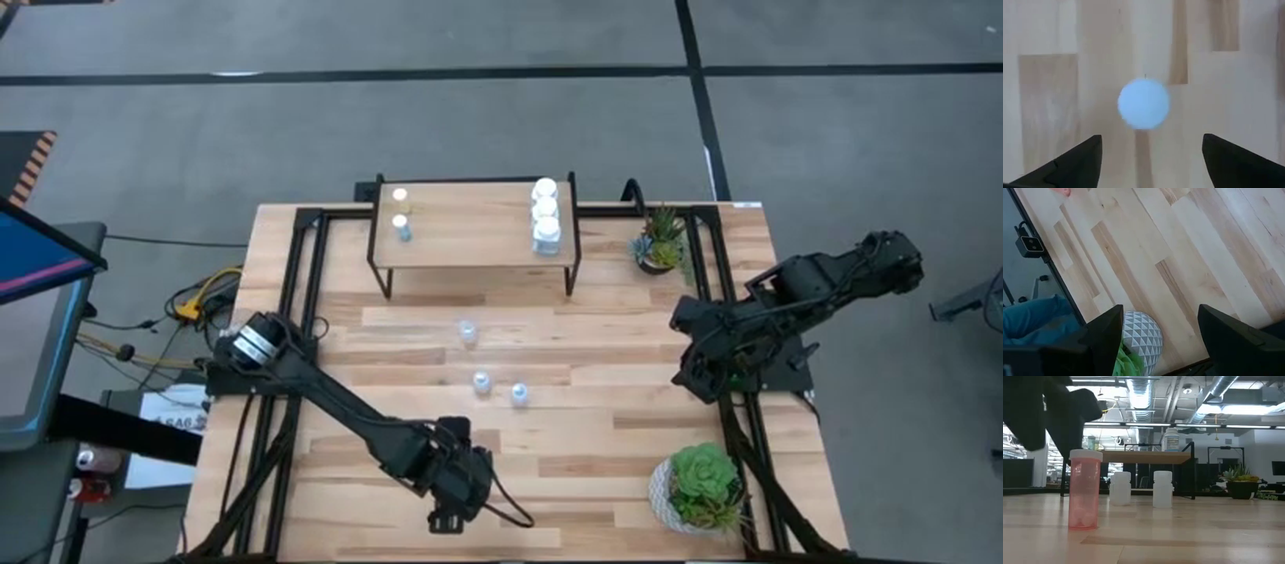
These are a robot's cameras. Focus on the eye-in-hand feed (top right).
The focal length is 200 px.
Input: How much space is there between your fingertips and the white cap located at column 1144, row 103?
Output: About 2.4 centimetres.
